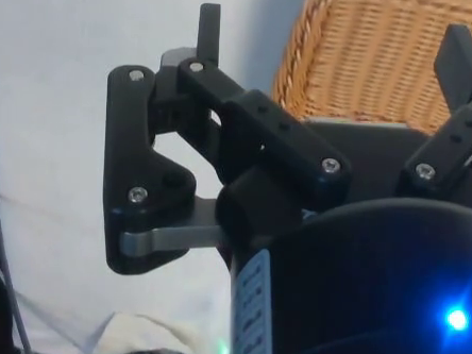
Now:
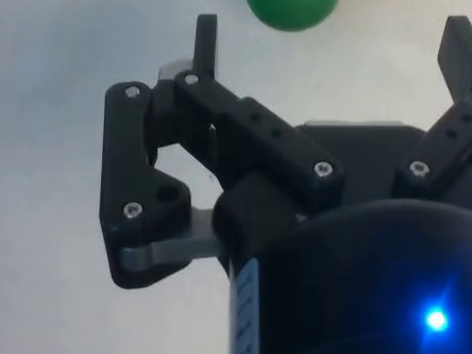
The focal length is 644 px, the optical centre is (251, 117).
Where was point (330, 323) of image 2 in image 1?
on the gripper
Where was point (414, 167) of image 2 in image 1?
moved
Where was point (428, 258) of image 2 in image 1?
on the gripper
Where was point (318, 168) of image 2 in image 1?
moved
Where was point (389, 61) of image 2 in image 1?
out of view
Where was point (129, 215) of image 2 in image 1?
moved
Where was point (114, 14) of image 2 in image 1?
out of view
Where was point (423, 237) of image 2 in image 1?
on the gripper
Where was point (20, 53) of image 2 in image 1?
out of view
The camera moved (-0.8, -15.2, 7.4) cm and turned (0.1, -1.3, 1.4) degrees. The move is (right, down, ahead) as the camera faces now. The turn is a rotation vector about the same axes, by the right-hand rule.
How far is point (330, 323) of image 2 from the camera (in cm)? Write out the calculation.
In image 1: it moves with the camera, so can't triangulate
Depth by eye: about 10.0 cm
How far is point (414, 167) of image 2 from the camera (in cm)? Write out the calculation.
In image 1: it moved, so can't triangulate
Depth by eye: about 13.3 cm
